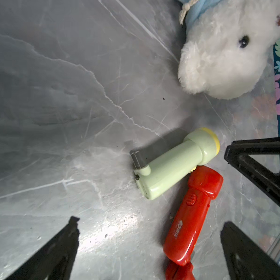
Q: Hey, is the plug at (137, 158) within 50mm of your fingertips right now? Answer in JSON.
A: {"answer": false}
